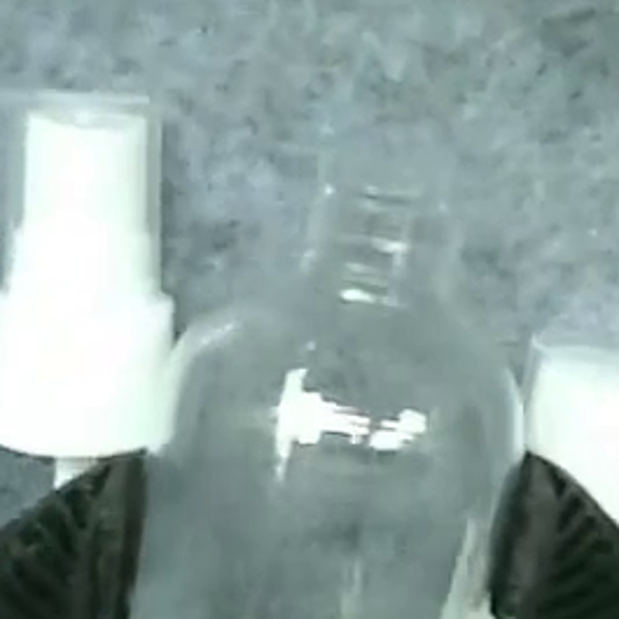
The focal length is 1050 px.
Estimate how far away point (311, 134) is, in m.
0.13
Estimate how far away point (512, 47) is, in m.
0.13
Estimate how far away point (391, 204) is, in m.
0.13
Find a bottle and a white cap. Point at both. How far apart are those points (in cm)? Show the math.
Bottle: pixel (332, 463), depth ≈ 12.6 cm
White cap: pixel (82, 311), depth ≈ 12.2 cm
Gap in the image plane ≈ 3.4 cm
Depth gap = 12.6 − 12.2 = 0.4 cm
Total distance = √(gap in the image plane² + depth gap²) = √(3.4² + 0.4²) = 3.4 cm
